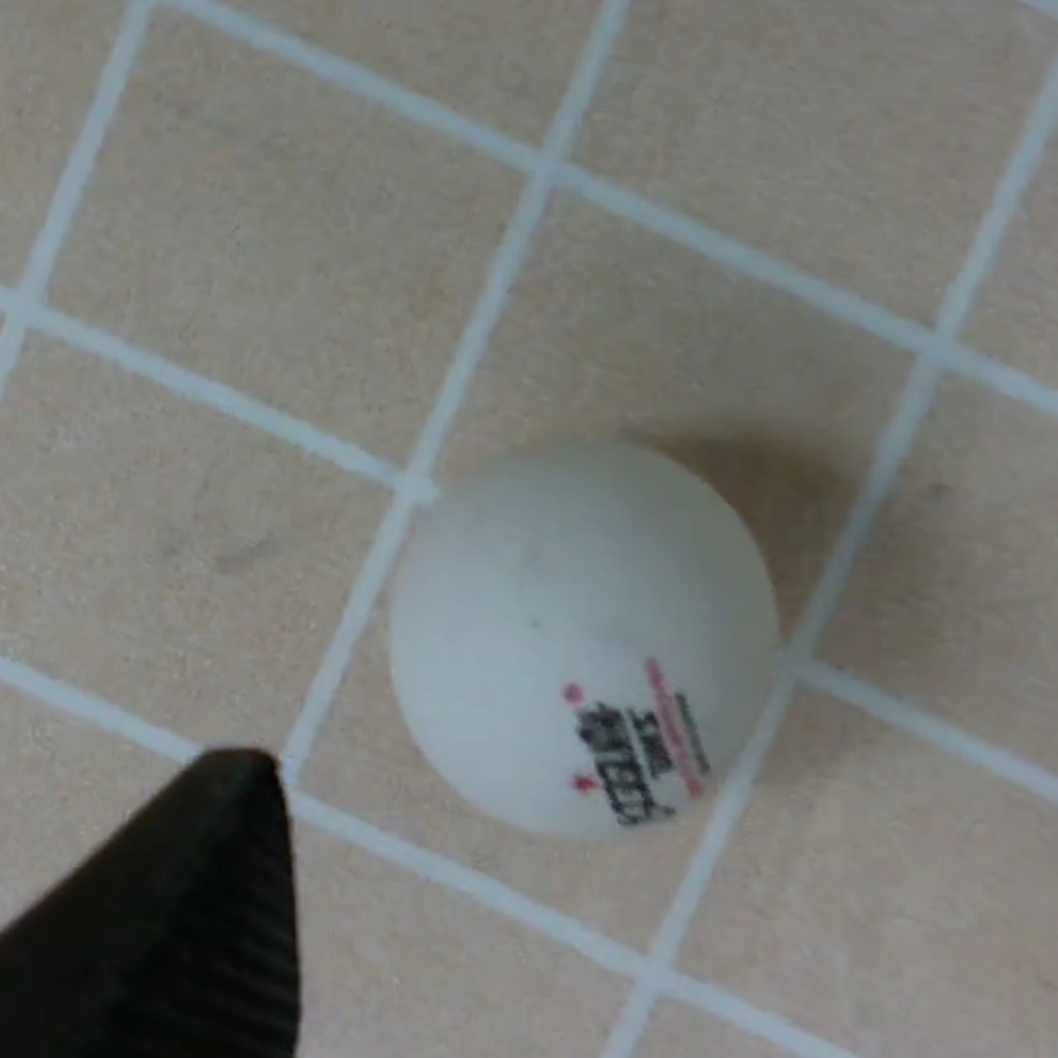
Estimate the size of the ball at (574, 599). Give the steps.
Physical size ≈ 3.9 cm
Opposite edges: (538, 448), (629, 829)
Apparent size = √((629 − 538)² + (829 − 448)²) = 392 px
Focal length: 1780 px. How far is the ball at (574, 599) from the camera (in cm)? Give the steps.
Depth = focal length × physical size ÷ apparent size = 1780 × 3.9 ÷ 392 = 17.7 cm
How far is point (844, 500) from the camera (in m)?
0.201
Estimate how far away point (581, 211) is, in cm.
19.9
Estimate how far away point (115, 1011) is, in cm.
8.5
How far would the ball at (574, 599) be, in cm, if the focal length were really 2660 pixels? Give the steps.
Depth = focal length × physical size ÷ apparent size = 2660 × 3.9 ÷ 392 = 26.5 cm
